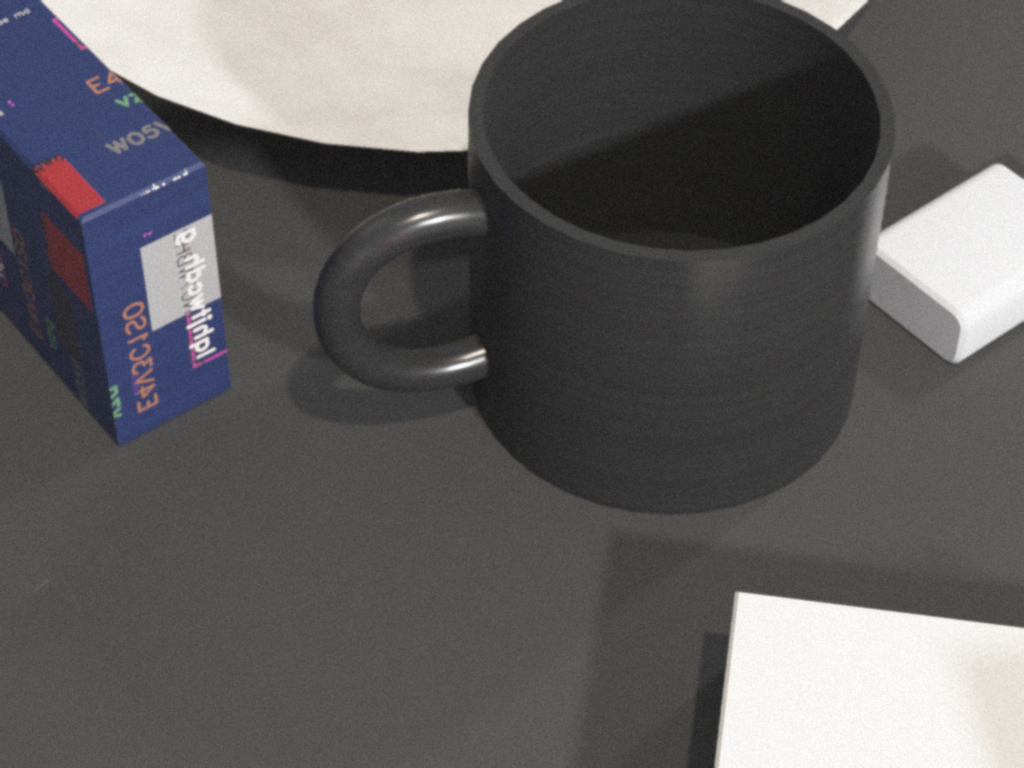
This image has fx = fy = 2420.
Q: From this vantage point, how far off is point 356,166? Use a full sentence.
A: Point 356,166 sits 60.1 centimeters from the camera.
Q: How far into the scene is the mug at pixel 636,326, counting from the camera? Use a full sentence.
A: The z-distance from the camera to the mug at pixel 636,326 is 48.4 centimeters.
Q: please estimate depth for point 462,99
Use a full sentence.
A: Point 462,99 has a depth from the camera of 60.3 centimeters.
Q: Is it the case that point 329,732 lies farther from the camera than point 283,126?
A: No
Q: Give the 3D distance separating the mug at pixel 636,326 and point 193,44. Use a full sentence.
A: The Euclidean distance from the mug at pixel 636,326 to point 193,44 measures 18.3 centimeters.
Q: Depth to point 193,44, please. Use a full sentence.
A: The z-distance from the camera to point 193,44 is 61.3 centimeters.
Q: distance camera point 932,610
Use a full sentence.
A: Point 932,610 has a depth from the camera of 50.8 centimeters.
